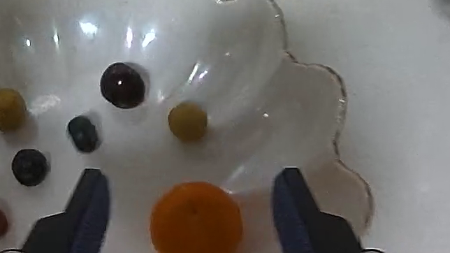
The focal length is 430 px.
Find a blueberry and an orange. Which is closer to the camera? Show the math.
Blueberry: pixel (84, 132), depth ≈ 25.0 cm
Orange: pixel (196, 225), depth ≈ 19.1 cm
Compare the depths: 19.1 < 25.0
Closer: orange
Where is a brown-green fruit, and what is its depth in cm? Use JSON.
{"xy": [186, 119], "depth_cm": 24.8}
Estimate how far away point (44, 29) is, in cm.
27.4
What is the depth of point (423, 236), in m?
0.21
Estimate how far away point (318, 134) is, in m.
0.20
